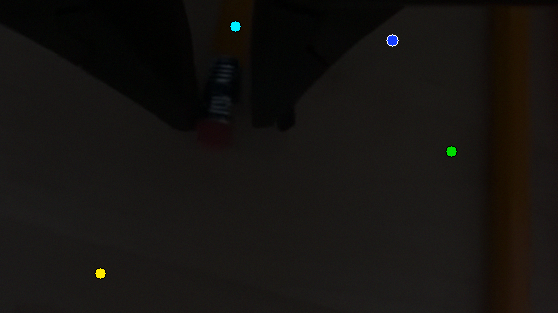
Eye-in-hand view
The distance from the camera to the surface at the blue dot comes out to 10.9 cm.
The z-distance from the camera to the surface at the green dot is 10.3 cm.
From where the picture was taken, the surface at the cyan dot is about 10.2 cm away.
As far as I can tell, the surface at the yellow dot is 9.7 cm from the camera.
